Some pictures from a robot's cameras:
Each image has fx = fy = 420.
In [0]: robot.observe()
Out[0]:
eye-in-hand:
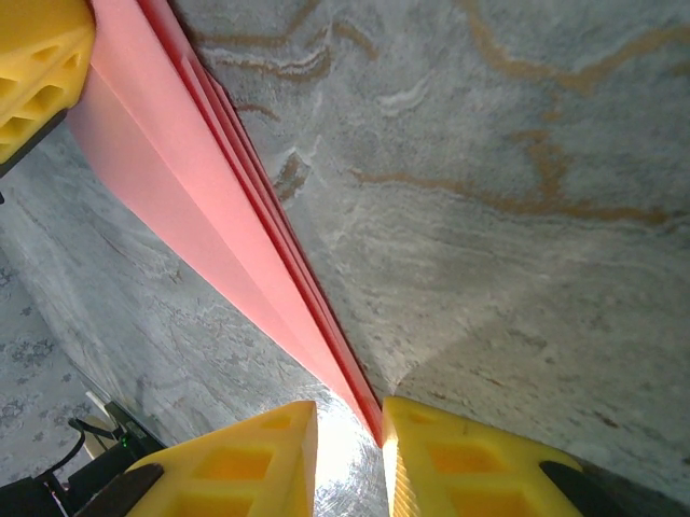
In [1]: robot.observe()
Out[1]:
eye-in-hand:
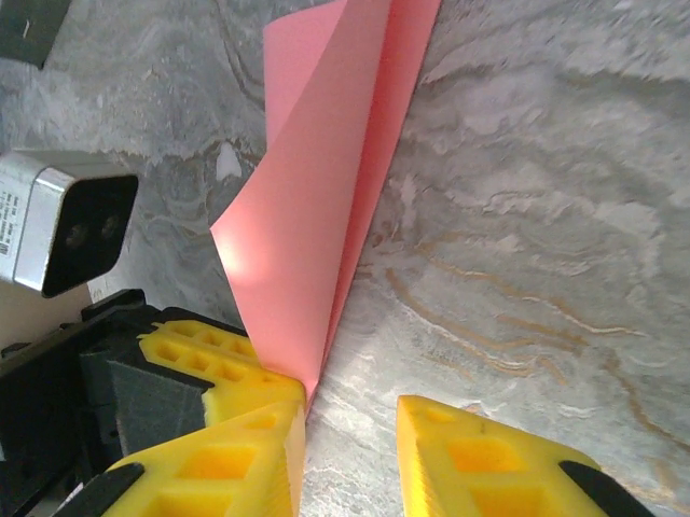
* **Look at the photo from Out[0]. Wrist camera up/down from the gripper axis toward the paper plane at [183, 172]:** up
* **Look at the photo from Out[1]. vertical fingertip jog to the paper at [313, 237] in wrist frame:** 2.2 centimeters up
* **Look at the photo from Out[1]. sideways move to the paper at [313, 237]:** 1.1 centimeters left
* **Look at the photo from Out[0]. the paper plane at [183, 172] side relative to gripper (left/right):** left
